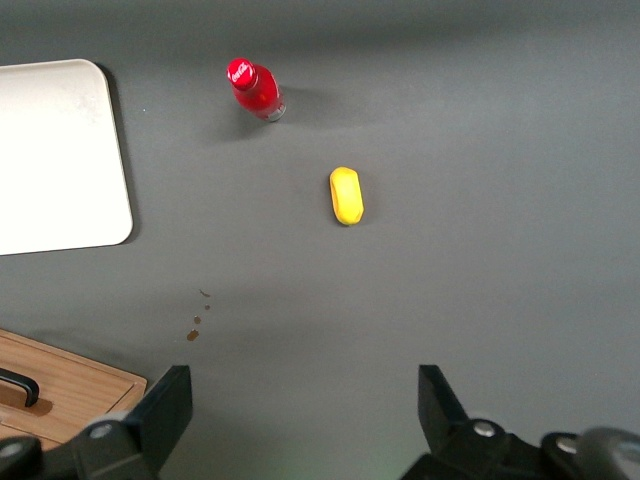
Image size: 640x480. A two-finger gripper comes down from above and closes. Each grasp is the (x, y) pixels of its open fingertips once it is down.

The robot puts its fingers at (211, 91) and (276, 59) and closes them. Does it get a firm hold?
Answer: Yes

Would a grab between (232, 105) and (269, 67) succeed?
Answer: Yes

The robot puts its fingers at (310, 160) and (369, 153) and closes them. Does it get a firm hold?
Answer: No

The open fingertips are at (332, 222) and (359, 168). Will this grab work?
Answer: Yes

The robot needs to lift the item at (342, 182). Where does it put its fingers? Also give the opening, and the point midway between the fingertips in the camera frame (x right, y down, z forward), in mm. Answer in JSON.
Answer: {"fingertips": [[325, 199], [366, 192]], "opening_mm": 61, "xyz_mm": [31, -65, 565]}

